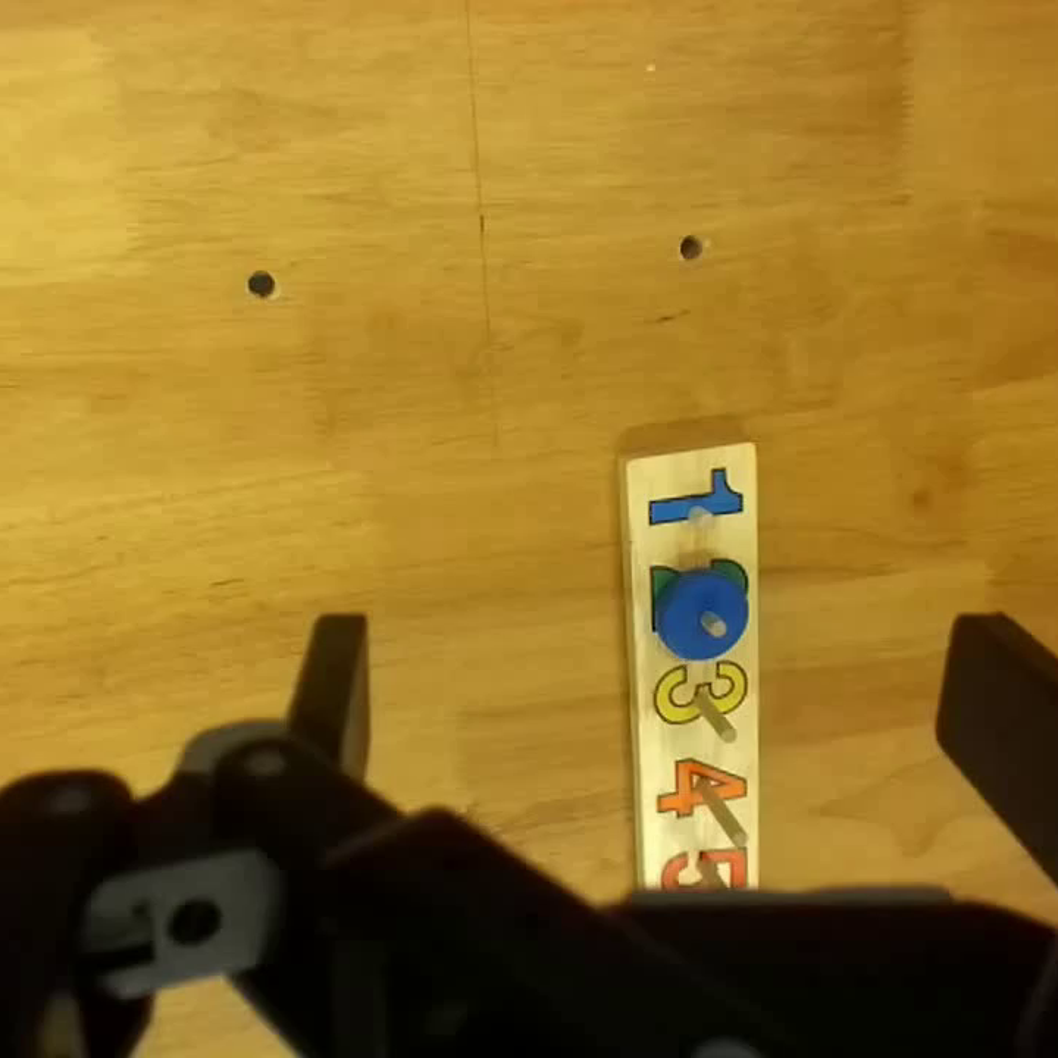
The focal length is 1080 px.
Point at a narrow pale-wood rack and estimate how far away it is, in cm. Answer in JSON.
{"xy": [666, 541], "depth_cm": 43.3}
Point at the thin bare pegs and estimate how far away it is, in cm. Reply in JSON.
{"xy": [719, 720], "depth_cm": 44.1}
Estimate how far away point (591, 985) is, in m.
0.07
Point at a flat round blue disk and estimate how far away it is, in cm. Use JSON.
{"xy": [685, 604], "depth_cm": 43.2}
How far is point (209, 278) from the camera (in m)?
0.38
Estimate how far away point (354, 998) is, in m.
0.10
